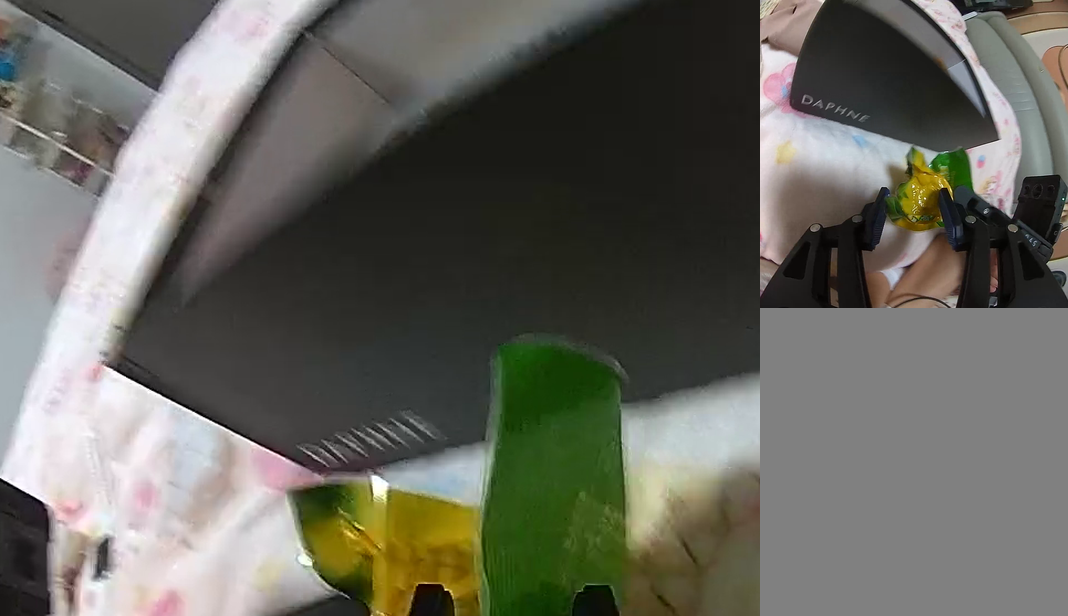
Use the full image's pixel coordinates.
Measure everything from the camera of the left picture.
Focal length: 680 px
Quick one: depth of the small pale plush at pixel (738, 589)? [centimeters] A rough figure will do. 13
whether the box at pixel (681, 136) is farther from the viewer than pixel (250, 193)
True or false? false
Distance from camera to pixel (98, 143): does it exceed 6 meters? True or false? false
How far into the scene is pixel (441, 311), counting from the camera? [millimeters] 178
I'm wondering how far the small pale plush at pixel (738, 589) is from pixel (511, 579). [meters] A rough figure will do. 0.07
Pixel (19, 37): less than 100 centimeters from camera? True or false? false
